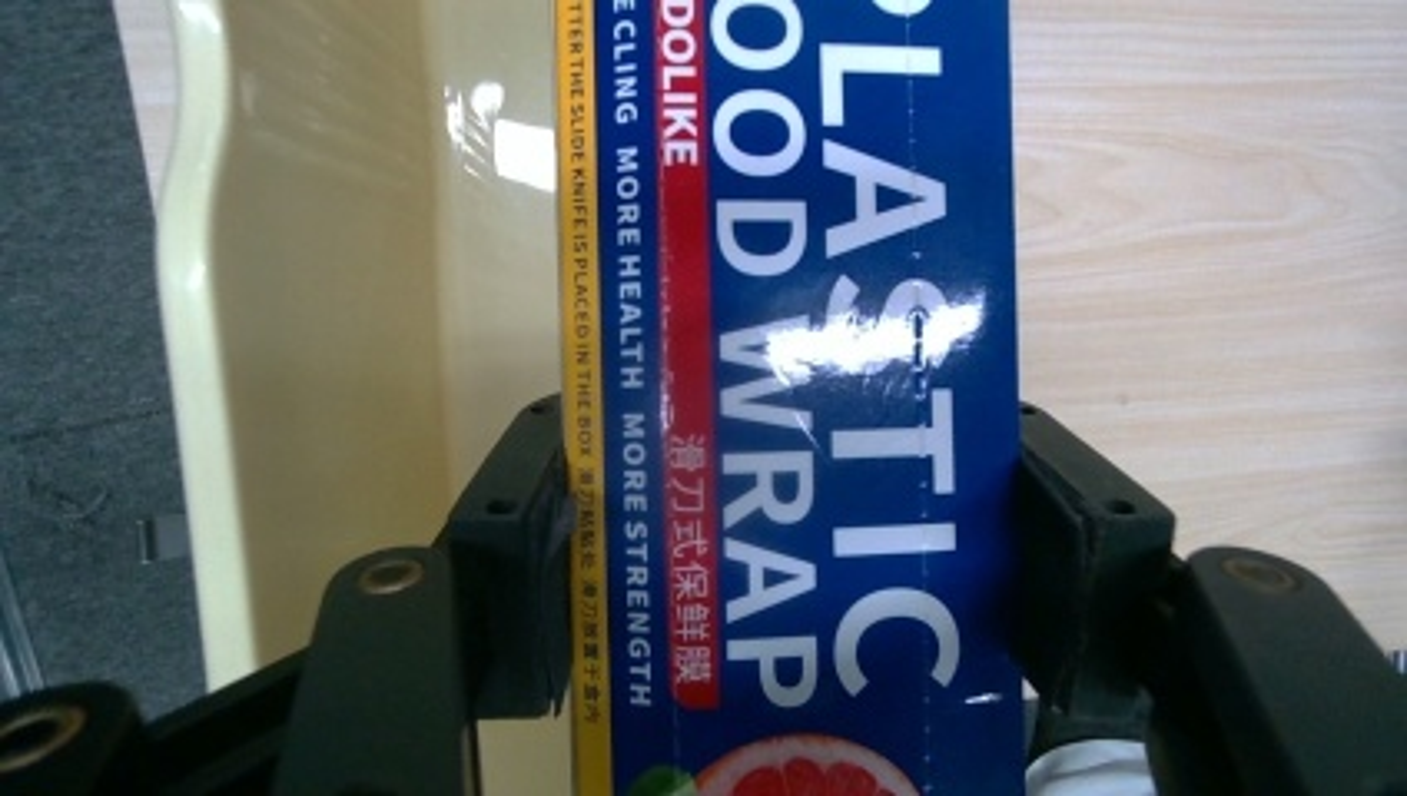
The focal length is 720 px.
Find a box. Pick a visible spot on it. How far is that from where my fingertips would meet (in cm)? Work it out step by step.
Where the fingertips would meet: at (765, 446), depth ≈ 11.4 cm
Box: at (788, 247), depth ≈ 8.2 cm
Ahead = object depth − fingertip depth = 8.2 − 11.4 = -3.2 cm
Right of the fingertips ≈ 0.0 cm
Down from the fingertips ≈ -2.5 cm
Straight-line distance = √(ahead² + right² + down²) = √((-3.2)² + 0.0² + (-2.5)²) = 4.1 cm
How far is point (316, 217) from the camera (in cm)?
18.3
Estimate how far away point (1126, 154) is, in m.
0.315
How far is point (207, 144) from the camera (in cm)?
14.3
